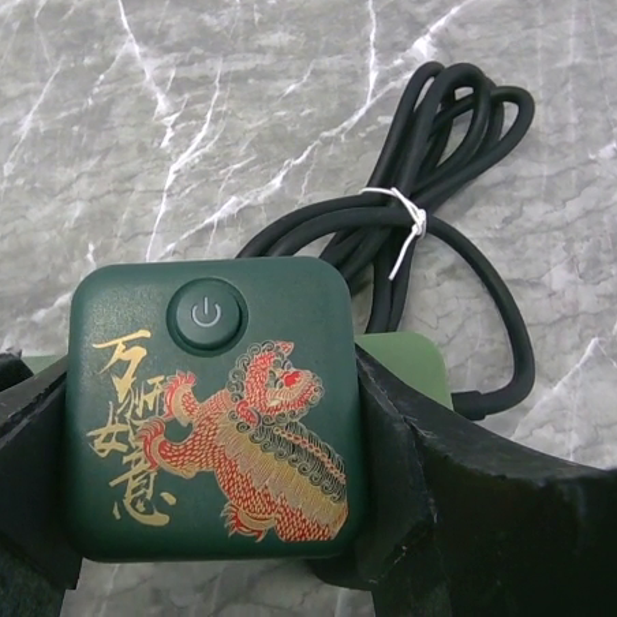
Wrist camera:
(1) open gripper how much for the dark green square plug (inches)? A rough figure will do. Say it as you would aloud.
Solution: Two inches
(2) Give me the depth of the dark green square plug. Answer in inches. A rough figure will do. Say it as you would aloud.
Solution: Four inches
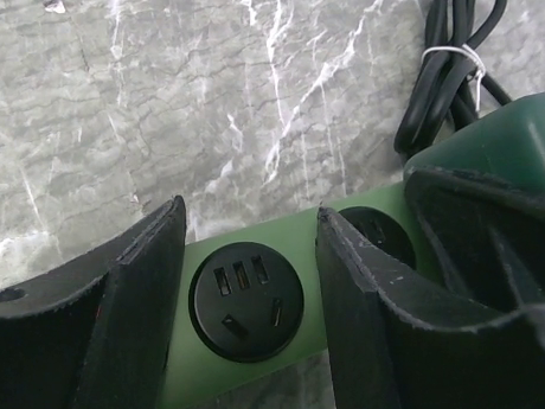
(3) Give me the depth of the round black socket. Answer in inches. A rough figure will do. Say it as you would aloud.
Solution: Six inches
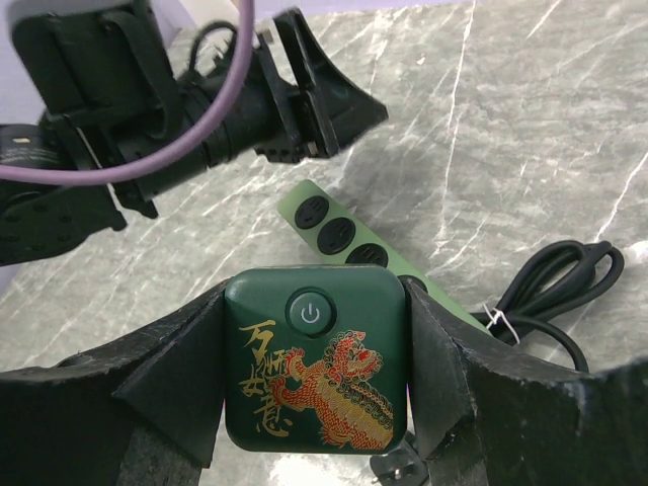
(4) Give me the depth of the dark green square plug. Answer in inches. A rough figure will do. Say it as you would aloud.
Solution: Five inches
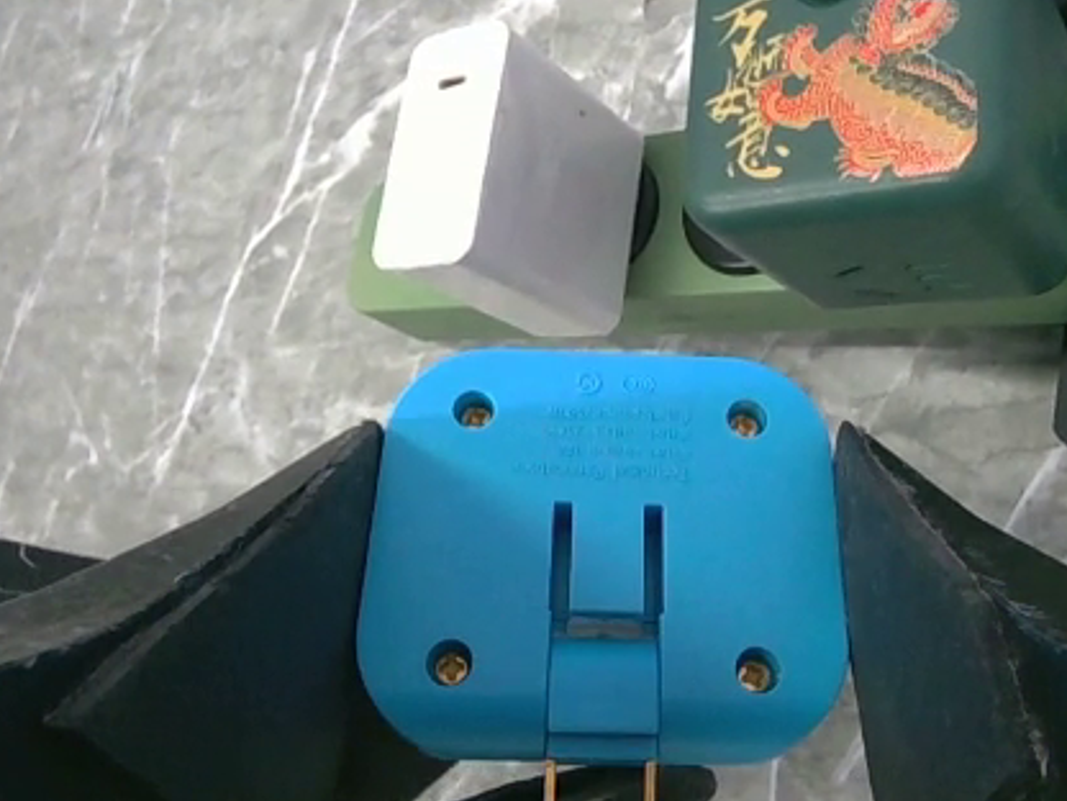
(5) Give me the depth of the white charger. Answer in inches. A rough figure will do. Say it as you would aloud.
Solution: Eight inches
